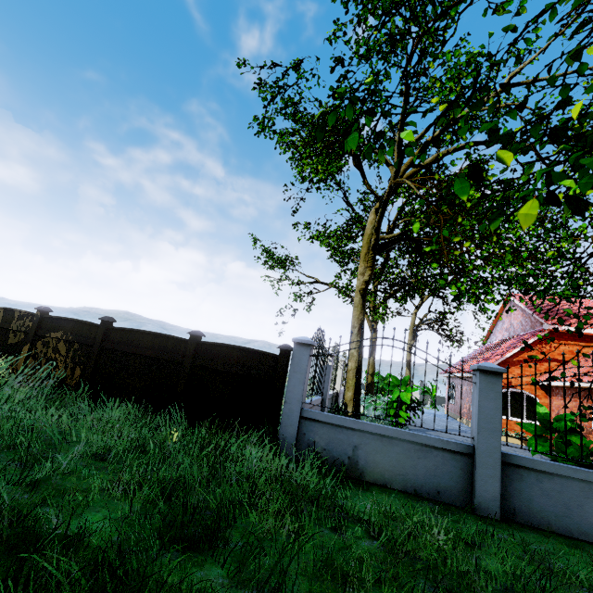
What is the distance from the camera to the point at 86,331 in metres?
7.53

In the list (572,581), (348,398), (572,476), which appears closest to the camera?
(572,581)

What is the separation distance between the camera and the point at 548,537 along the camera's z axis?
413 centimetres

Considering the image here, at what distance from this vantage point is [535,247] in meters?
3.49

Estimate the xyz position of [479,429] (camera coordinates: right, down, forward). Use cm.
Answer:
(298, 217, 484)

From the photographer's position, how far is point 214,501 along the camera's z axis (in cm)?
329

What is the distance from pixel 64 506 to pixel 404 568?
3293 millimetres

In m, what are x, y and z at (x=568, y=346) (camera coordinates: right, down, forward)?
(14.85, 2.76, 16.19)

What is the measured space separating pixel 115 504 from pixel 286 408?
10.3 ft

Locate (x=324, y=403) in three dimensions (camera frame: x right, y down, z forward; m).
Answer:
(0.83, 3.16, 8.74)

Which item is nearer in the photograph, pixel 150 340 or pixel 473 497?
pixel 473 497

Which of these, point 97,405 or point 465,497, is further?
point 97,405

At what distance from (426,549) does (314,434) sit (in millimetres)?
2643

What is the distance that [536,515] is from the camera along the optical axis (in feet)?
14.7

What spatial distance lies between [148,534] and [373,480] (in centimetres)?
373

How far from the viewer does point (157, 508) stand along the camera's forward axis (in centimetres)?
301

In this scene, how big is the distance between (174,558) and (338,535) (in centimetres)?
176

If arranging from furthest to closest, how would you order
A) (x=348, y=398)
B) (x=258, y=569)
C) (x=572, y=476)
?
1. (x=348, y=398)
2. (x=572, y=476)
3. (x=258, y=569)

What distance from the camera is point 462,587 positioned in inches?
103

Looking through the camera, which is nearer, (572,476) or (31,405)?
(572,476)

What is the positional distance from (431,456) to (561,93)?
5.28 meters

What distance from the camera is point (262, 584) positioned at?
7.89ft

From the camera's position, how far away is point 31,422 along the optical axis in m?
5.20
